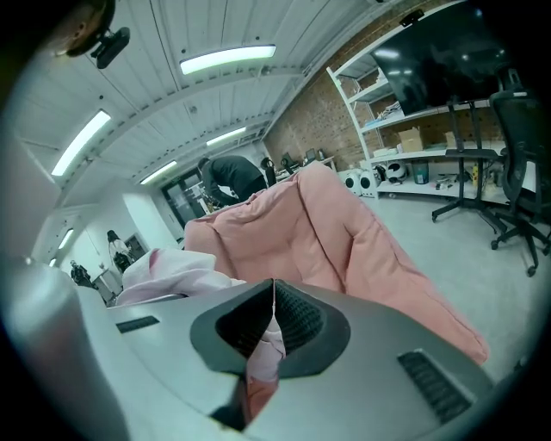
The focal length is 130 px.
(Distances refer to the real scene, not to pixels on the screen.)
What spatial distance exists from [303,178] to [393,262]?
15.41 inches

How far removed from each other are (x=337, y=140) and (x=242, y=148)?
3.474 m

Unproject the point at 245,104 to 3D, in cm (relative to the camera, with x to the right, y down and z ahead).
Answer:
(-74.9, -292.1, 266.1)

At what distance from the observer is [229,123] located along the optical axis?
326.7cm

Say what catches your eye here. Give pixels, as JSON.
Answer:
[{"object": "cloth", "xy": [168, 269]}]

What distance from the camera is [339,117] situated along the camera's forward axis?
1.938 m

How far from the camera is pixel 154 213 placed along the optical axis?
11.139 feet

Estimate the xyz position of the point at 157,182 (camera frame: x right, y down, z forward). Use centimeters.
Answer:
(-429.8, -136.6, 375.6)

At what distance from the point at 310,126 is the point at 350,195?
3205mm

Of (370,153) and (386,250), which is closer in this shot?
(386,250)

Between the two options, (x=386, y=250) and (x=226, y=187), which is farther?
(x=226, y=187)

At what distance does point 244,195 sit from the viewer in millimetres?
1178

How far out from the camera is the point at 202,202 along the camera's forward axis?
6.906 ft

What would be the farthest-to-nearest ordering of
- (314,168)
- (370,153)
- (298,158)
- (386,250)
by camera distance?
(298,158) > (370,153) > (314,168) > (386,250)

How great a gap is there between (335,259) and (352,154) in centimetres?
256.8

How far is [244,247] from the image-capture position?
476 mm

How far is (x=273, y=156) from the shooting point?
5.072m

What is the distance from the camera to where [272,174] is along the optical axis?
5.893 feet
